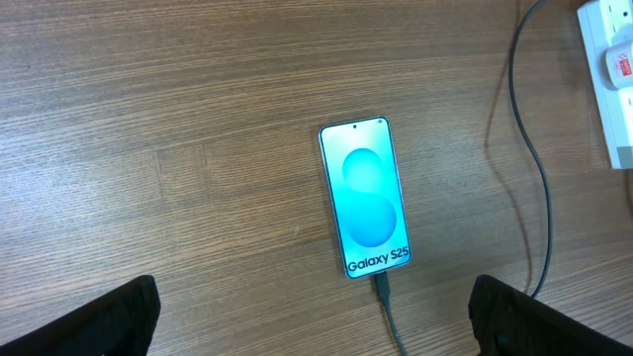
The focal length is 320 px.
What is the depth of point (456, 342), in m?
0.34
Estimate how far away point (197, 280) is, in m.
0.27
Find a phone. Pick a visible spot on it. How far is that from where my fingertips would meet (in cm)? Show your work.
Where the fingertips would meet: pixel (313, 292), depth ≈ 9.5 cm
Phone: pixel (357, 143), depth ≈ 30.0 cm
Forward = object depth − fingertip depth = 30.0 − 9.5 = 20.5 cm
Right of the fingertips ≈ 3.9 cm
Down from the fingertips ≈ -6.6 cm
Straight-line distance = √(forward² + right² + down²) = √(20.5² + 3.9² + (-6.6)²) = 21.9 cm
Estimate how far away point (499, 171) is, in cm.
35.4
